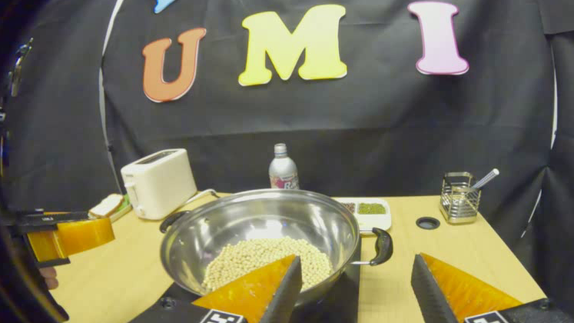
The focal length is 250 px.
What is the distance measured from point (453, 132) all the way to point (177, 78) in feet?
3.24

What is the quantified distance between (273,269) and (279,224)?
11.03 inches

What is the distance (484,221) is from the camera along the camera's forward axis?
404 millimetres

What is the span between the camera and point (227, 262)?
0.35 meters

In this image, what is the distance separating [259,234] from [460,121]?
671 millimetres

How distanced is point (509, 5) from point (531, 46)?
0.19 m

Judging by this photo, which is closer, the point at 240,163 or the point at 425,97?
the point at 425,97

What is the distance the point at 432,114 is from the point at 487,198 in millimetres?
390

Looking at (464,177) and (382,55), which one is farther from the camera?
(382,55)

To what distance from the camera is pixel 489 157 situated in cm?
59.0

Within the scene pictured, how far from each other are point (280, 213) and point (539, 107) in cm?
86.3

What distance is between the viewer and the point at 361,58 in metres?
0.67

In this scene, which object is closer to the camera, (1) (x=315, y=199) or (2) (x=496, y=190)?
(1) (x=315, y=199)

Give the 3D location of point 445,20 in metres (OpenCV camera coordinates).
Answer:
(0.447, -0.513, 0.526)

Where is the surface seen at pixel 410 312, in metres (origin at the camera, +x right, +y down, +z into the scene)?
(0.148, 0.235, 0.242)

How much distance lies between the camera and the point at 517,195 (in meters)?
0.57

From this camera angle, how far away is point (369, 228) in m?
0.47

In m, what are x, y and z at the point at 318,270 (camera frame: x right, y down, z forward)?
(0.034, 0.165, 0.301)

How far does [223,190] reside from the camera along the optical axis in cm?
91.9

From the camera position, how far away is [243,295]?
0.342 feet

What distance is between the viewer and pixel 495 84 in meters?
0.52
